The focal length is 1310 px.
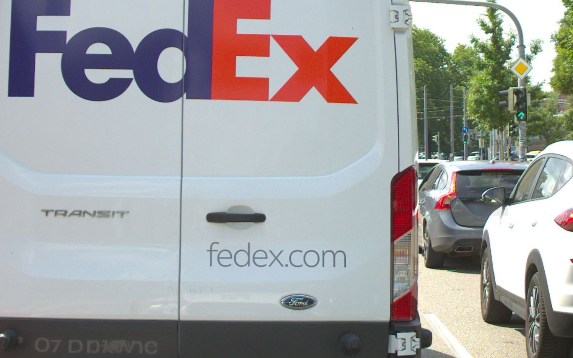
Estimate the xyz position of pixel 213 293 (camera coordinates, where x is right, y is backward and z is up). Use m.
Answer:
(-0.29, -5.19, -0.45)

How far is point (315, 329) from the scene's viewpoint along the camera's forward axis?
5243mm

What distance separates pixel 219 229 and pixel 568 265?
4201mm

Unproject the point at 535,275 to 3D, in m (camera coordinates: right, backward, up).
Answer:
(1.90, -10.02, -0.73)

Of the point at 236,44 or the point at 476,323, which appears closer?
the point at 236,44

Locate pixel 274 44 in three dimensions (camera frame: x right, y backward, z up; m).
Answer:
(-0.05, -5.27, 0.54)

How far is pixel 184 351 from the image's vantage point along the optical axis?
519 cm

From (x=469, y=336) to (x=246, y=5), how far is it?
6.58 m

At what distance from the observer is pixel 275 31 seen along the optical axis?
5.32 m

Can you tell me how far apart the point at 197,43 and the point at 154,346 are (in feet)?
3.98

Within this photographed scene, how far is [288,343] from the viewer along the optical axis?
517 centimetres

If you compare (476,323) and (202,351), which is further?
(476,323)

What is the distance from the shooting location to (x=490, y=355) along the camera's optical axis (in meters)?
10.2

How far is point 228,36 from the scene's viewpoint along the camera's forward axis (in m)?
5.31

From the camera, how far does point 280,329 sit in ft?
17.0

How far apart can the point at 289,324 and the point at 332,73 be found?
1013 millimetres

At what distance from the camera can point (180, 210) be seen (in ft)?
17.2

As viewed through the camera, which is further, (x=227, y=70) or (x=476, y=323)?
(x=476, y=323)

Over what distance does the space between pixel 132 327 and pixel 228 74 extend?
1077 mm

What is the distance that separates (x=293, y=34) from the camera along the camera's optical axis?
529 centimetres

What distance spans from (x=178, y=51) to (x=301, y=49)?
50 cm
